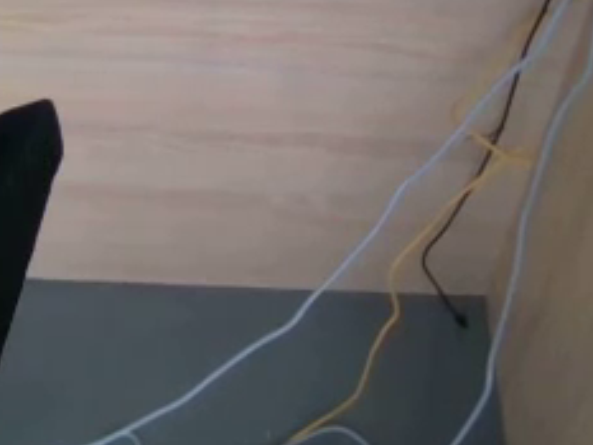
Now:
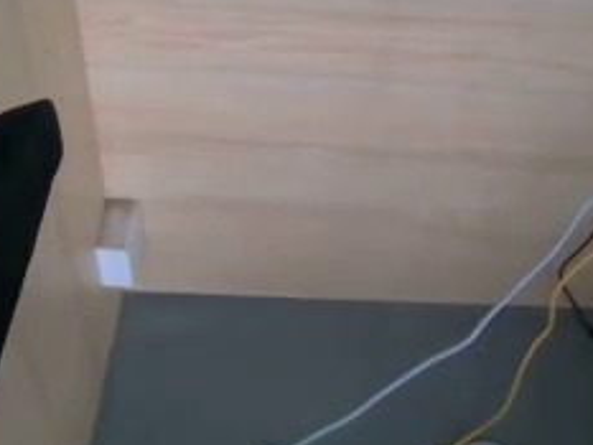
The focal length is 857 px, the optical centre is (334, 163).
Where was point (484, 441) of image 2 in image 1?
[336, 425]
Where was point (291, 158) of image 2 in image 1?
[133, 141]
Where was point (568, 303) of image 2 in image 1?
[432, 290]
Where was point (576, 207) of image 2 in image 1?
[428, 192]
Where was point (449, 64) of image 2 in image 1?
[269, 46]
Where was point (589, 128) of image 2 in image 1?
[423, 111]
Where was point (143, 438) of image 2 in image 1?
out of view
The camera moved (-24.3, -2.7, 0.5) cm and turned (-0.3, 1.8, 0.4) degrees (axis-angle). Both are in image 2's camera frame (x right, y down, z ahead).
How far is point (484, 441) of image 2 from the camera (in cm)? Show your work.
Same point in image 1: (336, 425)
Lens distortion: small
Without the rotation = (336, 425) rotated by (0.3, -1.8, -0.4) degrees = (311, 420)
Shift in x = 311 - 484 = -173 px
Pixels from centre = 311 - 334 = -23 px
Depth = (focal length * move right - pixels from centre * move ahead) / shift = (857 * (-24.3) - (-23) * 0.5) / (-173) = (-20825.1 - (-11.5)) / (-173) = -20813.6 / (-173) = 120.3 cm
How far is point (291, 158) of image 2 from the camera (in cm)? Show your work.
Same point in image 1: (133, 141)
Lens distortion: small
Without the rotation = (133, 141) rotated by (0.3, -1.8, -0.4) degrees = (104, 138)
Shift in x = 104 - 291 = -187 px
Pixels from centre = 104 - 334 = -230 px
Depth = (focal length * move right - pixels from centre * move ahead) / shift = (857 * (-24.3) - (-230) * 0.5) / (-187) = (-20825.1 - (-115)) / (-187) = -20710.1 / (-187) = 110.7 cm
